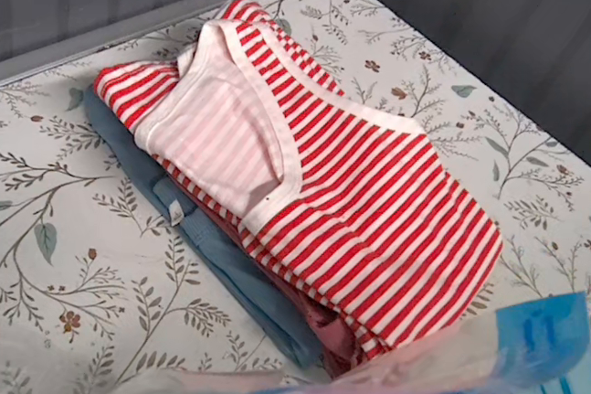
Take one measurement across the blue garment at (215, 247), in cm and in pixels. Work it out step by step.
Actual span ≈ 24.8 cm
Edge pixels: (84, 101), (320, 364)
Span in the image = sqrt((320 - 84)^2 + (364 - 101)^2) = 353 px
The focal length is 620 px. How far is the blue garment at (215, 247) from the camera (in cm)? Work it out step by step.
Depth = focal length * actual span / span in the image = 620 * 24.8 / 353 = 43.6 cm
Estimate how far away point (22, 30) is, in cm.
51.2
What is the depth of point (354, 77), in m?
0.591
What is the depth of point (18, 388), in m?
0.345
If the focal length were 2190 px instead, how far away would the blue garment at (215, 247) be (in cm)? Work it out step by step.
Depth = focal length * actual span / span in the image = 2190 * 24.8 / 353 = 153.9 cm
